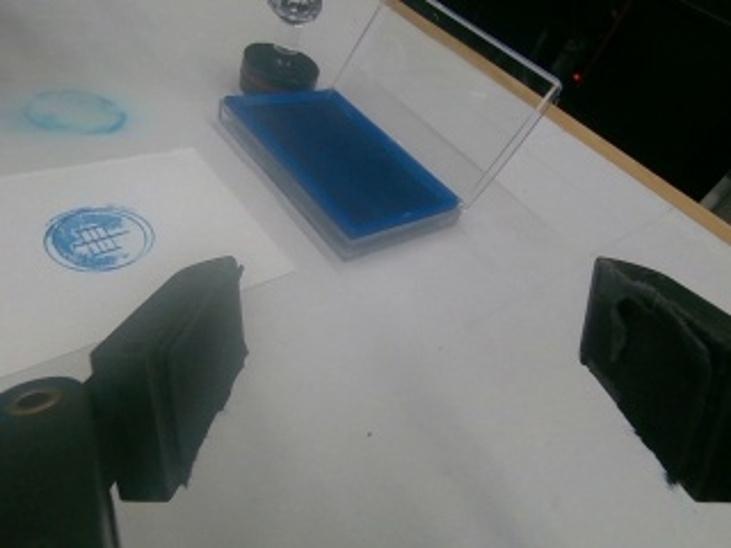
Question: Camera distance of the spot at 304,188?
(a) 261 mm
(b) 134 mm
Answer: a

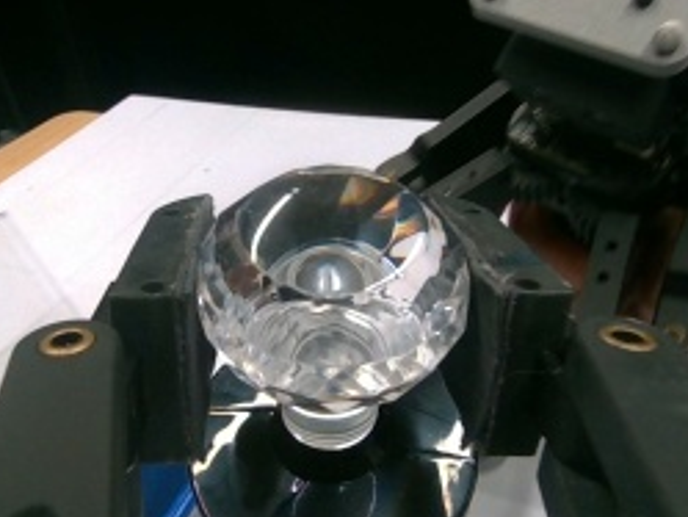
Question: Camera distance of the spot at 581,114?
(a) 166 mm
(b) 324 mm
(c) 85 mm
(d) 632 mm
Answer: a

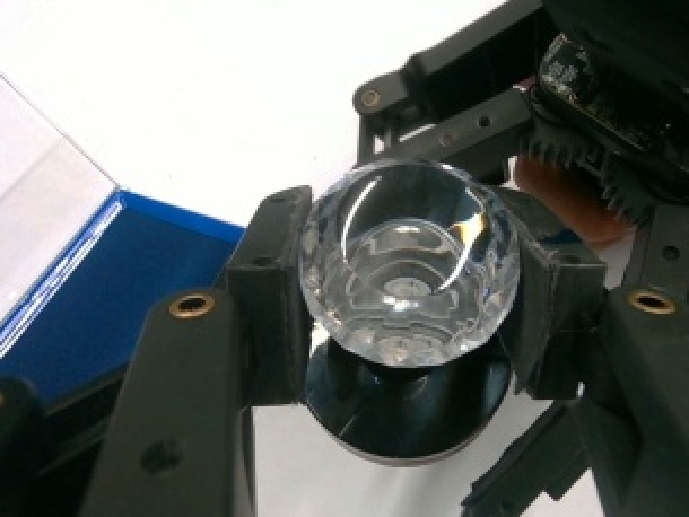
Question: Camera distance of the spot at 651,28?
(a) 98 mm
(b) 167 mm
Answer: a

